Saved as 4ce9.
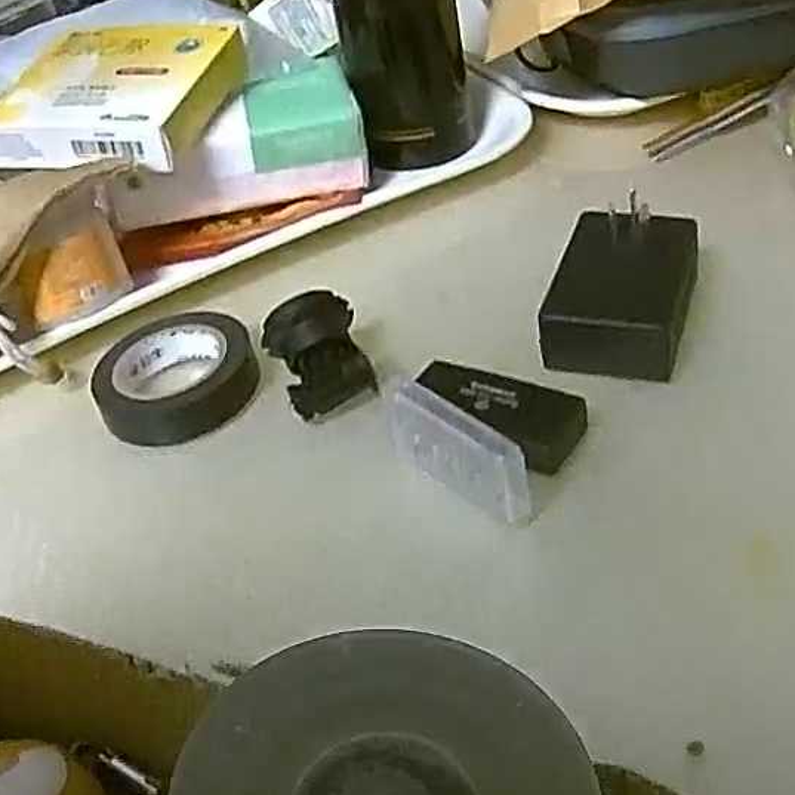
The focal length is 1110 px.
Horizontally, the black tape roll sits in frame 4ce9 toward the left.
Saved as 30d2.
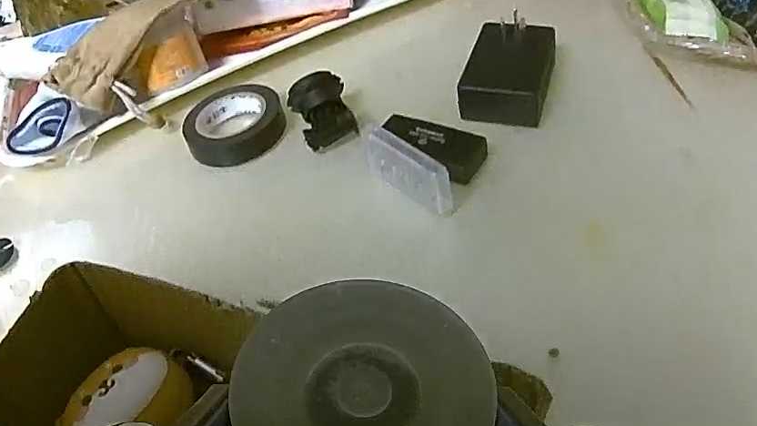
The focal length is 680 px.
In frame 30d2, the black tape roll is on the left.
